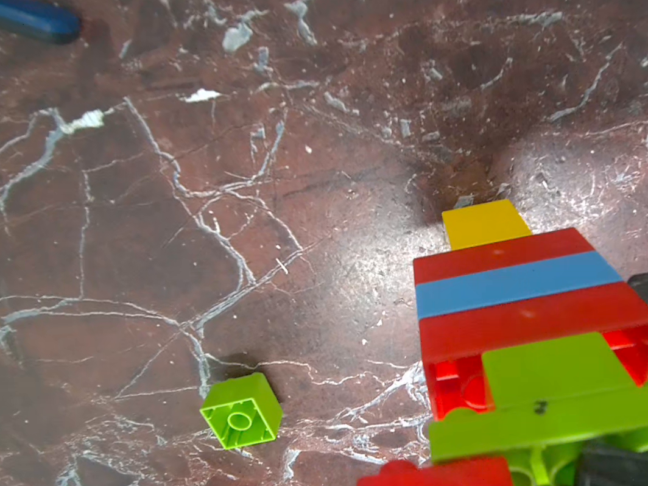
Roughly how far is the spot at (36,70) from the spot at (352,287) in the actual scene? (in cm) About 15.8 centimetres.
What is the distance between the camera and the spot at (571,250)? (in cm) About 12.8 centimetres.
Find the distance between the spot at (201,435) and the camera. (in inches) About 11.0 inches.
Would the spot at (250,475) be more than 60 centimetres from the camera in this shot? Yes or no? No.
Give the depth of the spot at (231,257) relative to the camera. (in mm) About 221 millimetres.
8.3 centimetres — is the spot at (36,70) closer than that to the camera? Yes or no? No.
